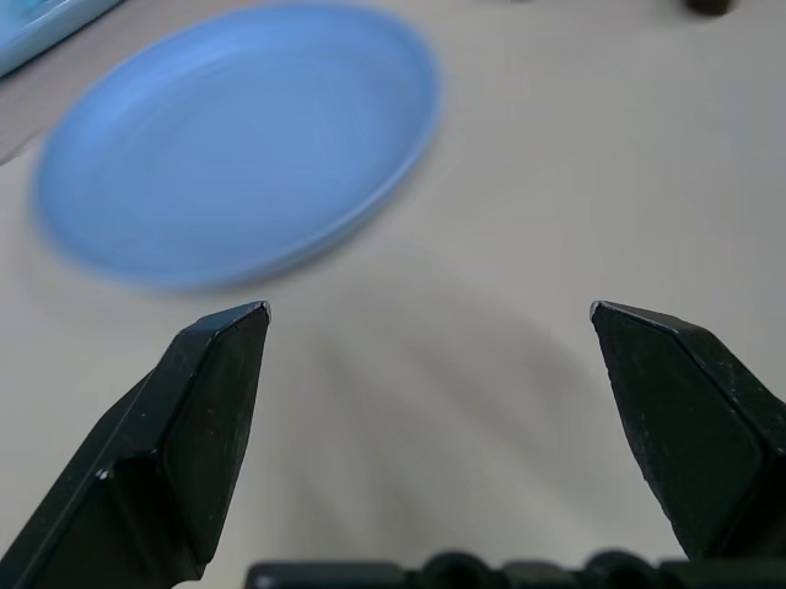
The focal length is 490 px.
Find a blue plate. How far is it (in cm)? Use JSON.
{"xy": [176, 144], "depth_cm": 24.8}
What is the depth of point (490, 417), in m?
0.142
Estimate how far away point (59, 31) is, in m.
0.321
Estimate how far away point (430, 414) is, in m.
0.147
